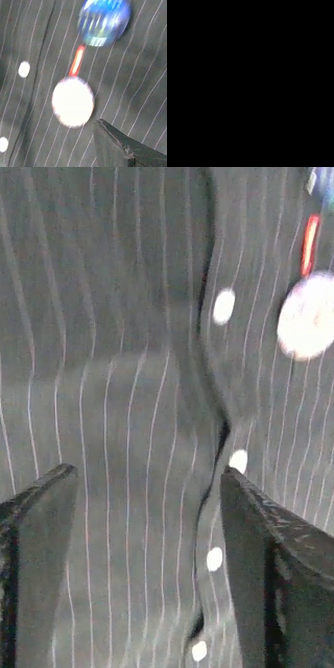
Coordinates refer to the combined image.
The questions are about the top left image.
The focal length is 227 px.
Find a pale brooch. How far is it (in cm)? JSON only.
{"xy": [72, 101], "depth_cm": 20.8}
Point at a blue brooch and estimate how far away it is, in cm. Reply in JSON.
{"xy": [104, 16], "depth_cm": 18.0}
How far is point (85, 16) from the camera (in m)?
0.189
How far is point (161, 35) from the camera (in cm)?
16.4
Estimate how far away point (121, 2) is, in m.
0.171
